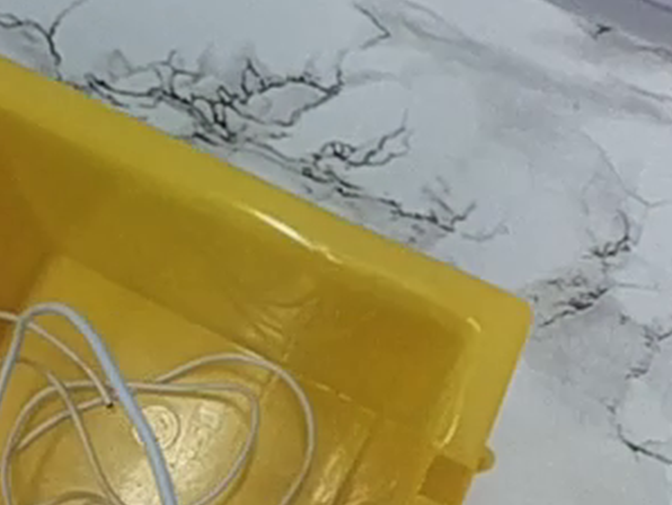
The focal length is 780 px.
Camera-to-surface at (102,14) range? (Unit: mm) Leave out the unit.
237
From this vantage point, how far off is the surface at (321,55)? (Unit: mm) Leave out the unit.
242
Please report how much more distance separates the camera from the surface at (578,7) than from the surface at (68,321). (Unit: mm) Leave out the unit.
77
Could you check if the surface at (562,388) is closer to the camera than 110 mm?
no
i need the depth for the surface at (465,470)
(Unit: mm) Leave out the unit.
122
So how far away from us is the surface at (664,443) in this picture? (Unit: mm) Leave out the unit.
210
